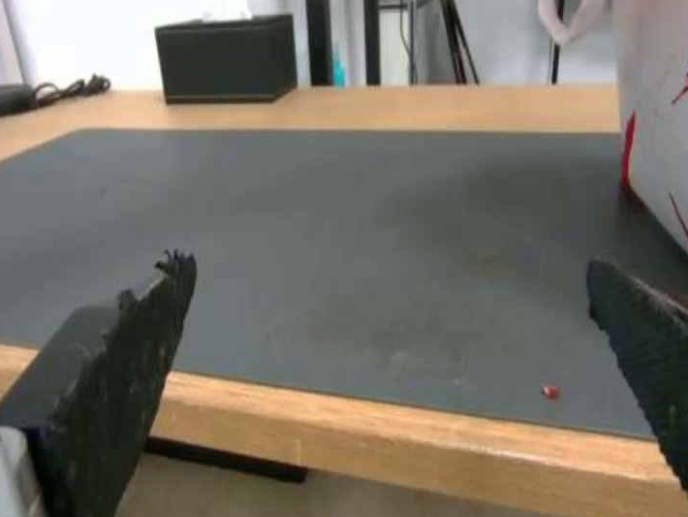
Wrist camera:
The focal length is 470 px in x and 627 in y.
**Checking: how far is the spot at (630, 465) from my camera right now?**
Roughly 19.7 cm

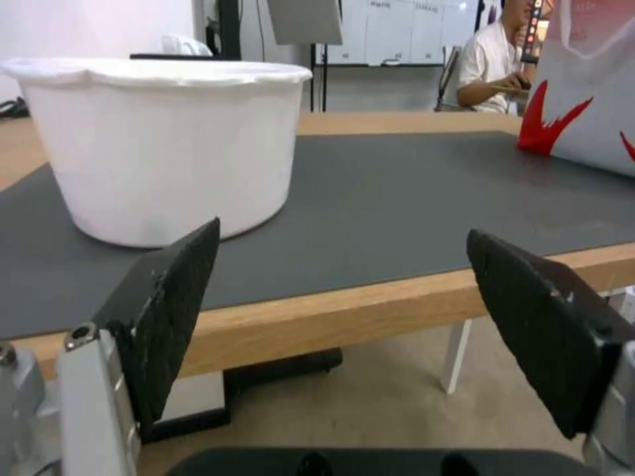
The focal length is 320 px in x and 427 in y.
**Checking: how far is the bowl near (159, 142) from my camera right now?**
Roughly 20.6 cm

